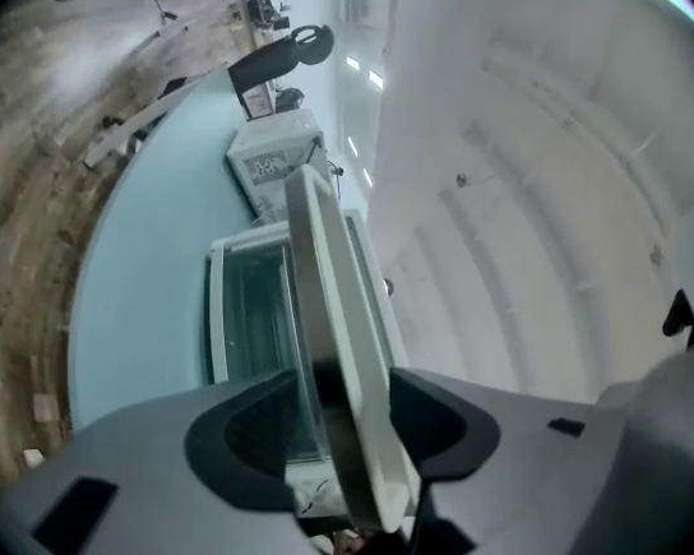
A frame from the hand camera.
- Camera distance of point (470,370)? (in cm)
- 388.9 cm or so.
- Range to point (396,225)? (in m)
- Close to 4.725 m.
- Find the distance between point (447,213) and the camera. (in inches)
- The depth is 146.5 in.
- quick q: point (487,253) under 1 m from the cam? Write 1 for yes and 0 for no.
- 0
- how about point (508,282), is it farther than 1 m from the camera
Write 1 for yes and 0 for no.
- 1
